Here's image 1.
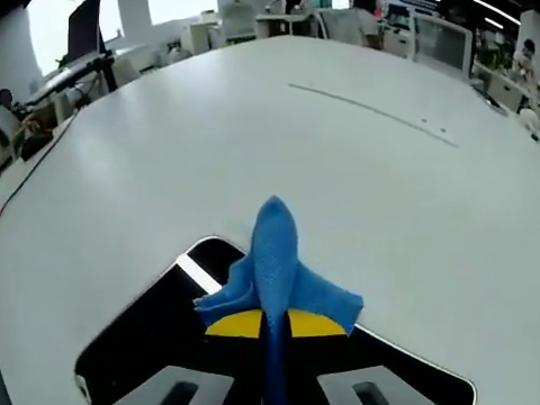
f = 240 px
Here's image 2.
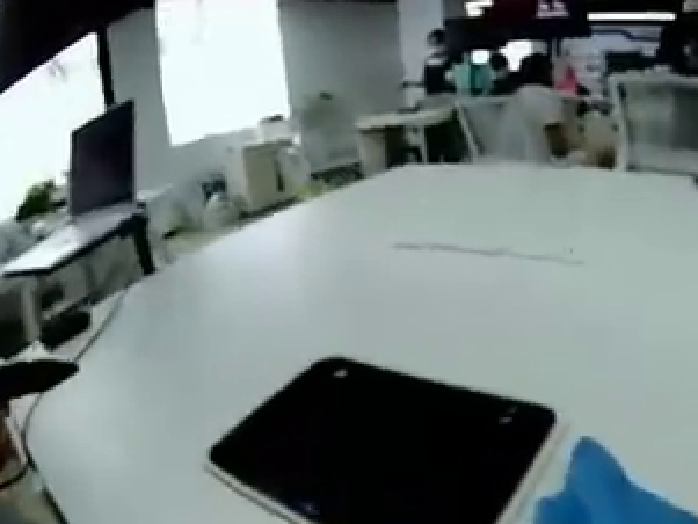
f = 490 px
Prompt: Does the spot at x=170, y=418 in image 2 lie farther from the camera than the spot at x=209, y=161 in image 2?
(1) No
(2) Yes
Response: (1)

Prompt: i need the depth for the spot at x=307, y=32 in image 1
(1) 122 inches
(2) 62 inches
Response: (1)

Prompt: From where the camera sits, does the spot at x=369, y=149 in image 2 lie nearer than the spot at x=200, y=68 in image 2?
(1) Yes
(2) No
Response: (1)

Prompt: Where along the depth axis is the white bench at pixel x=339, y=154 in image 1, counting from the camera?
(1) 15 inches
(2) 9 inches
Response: (2)

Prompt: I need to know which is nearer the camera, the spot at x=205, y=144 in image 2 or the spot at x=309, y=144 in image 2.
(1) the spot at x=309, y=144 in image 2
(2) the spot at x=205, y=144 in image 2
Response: (1)

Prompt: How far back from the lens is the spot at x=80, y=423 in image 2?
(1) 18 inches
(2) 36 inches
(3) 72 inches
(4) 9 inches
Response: (1)

